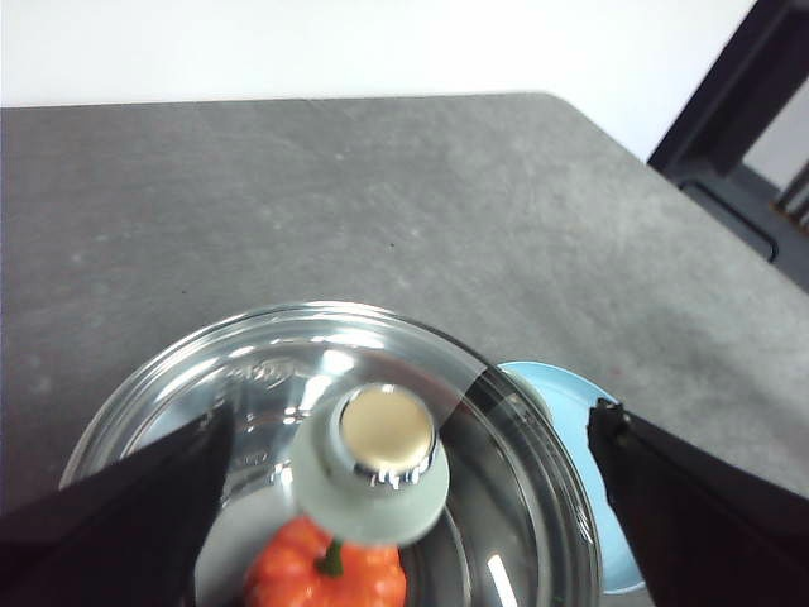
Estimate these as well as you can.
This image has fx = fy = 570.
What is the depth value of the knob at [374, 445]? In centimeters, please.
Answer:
22.5
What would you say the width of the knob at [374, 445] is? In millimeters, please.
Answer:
65
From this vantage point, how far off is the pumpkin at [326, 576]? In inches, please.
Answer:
11.2
